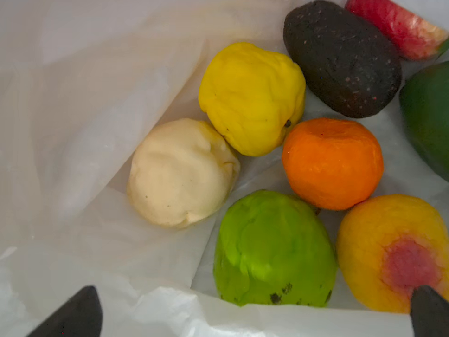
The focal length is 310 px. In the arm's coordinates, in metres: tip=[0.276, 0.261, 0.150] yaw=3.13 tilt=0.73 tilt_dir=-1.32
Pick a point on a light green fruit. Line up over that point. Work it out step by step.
Light green fruit: at (276, 256)
Going straight down, the gripper lands at: (291, 262)
Offset right in the image ≈ -0.008 m
Offset up in the image ≈ 0.003 m
Image right, in the arm's axes = (cos(yaw), sin(yaw)) = (cos(3.13), sin(3.13)) = (-1.000, 0.012)
Image up, in the arm's axes = (-sin(yaw), cos(yaw)) = (-0.012, -1.000)
Move = offset right · image right + offset up · image up = -0.008 · (-1.000, 0.012) + 0.003 · (-0.012, -1.000) = (0.008, -0.003) m
Goal = tip + move = (0.276, 0.261) + (0.008, -0.003) = (0.284, 0.258) m
Length of the move = √(0.008² + (-0.003)²) = 0.009 m
Already lined up (within 0.02 m)? 0.009 < 0.02, so yes
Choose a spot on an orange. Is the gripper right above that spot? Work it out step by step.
Orange: at (331, 156)
Going straight down, the gripper lands at: (291, 262)
Offset right in the image ≈ 0.024 m
Offset up in the image ≈ 0.055 m
Image right, in the arm's axes = (cos(yaw), sin(yaw)) = (cos(3.13), sin(3.13)) = (-1.000, 0.012)
Image up, in the arm's axes = (-sin(yaw), cos(yaw)) = (-0.012, -1.000)
Move = offset right · image right + offset up · image up = 0.024 · (-1.000, 0.012) + 0.055 · (-0.012, -1.000) = (-0.025, -0.055) m
Goal = tip + move = (0.276, 0.261) + (-0.025, -0.055) = (0.251, 0.206) m
Length of the move = √((-0.025)² + (-0.055)²) = 0.060 m
Lined up (within 0.02 m)? 0.060 ≥ 0.02, so no
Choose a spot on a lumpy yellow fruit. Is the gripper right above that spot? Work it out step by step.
Lumpy yellow fruit: at (251, 96)
Going straight down, the gripper lands at: (291, 262)
Offset right in the image ≈ -0.021 m
Offset up in the image ≈ 0.089 m
Image right, in the arm's axes = (cos(yaw), sin(yaw)) = (cos(3.13), sin(3.13)) = (-1.000, 0.012)
Image up, in the arm's axes = (-sin(yaw), cos(yaw)) = (-0.012, -1.000)
Move = offset right · image right + offset up · image up = -0.021 · (-1.000, 0.012) + 0.089 · (-0.012, -1.000) = (0.020, -0.089) m
Goal = tip + move = (0.276, 0.261) + (0.020, -0.089) = (0.296, 0.172) m
Length of the move = √(0.020² + (-0.089)²) = 0.091 m
Lined up (within 0.02 m)? 0.091 ≥ 0.02, so no
